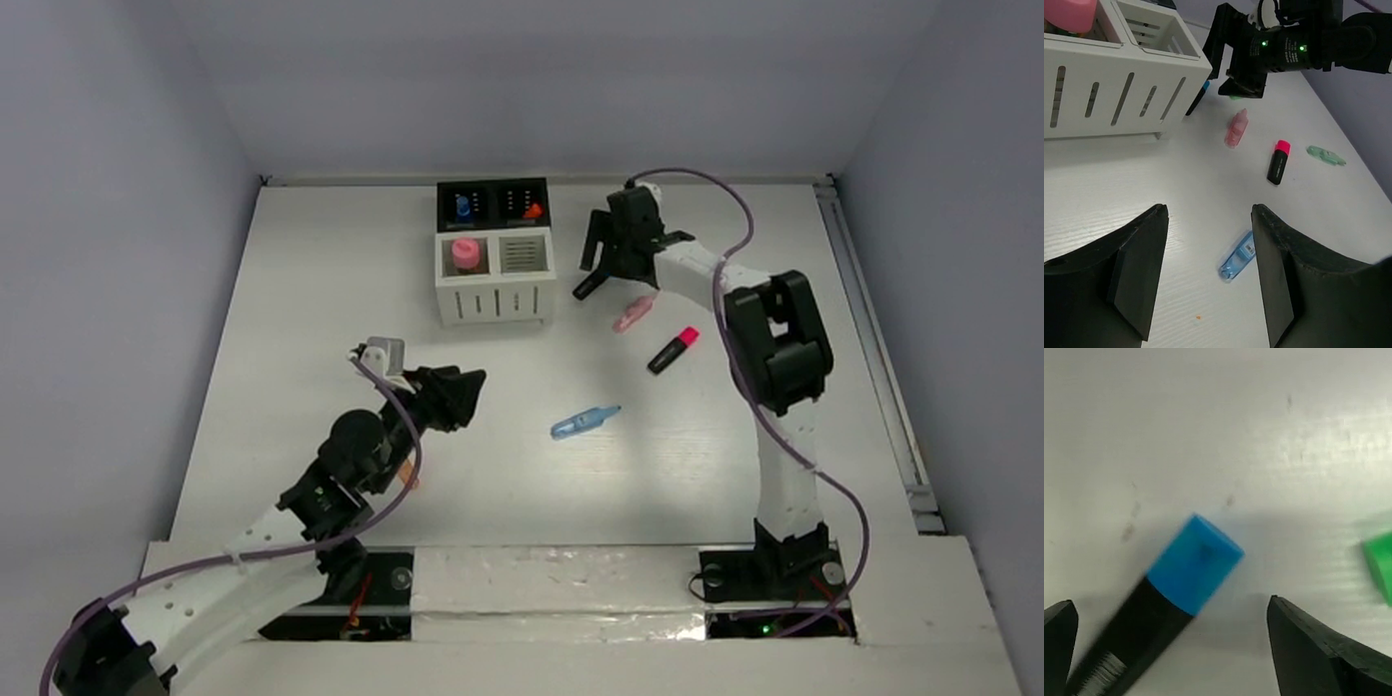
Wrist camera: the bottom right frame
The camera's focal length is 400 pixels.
From the viewpoint of this photo, the blue-capped highlighter at (1154, 619) is 6 in away.
